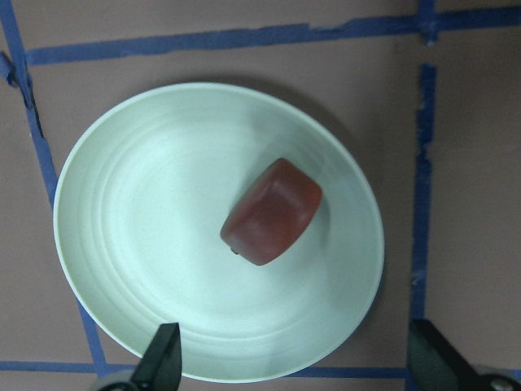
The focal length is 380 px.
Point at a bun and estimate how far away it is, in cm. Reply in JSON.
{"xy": [272, 212], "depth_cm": 18.6}
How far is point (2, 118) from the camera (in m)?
0.226
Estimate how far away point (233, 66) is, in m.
0.202
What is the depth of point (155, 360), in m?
0.118
